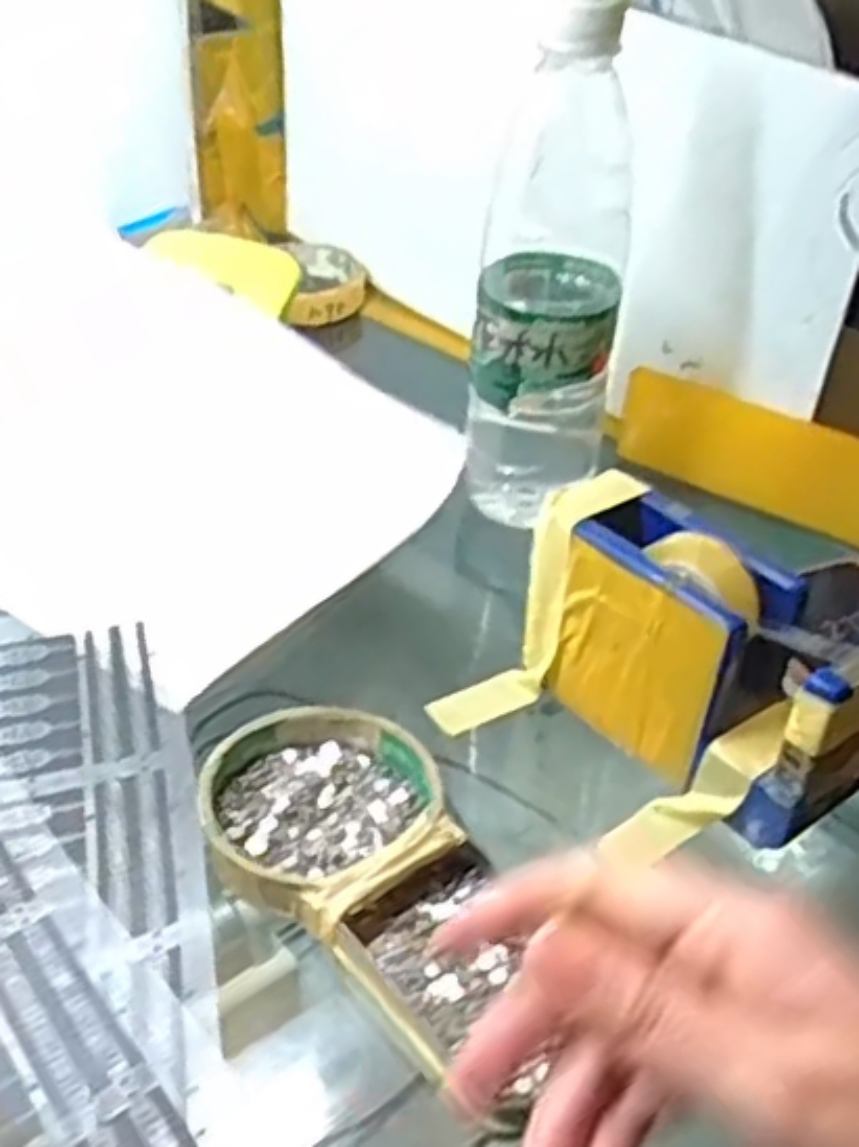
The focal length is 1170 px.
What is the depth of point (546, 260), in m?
0.488
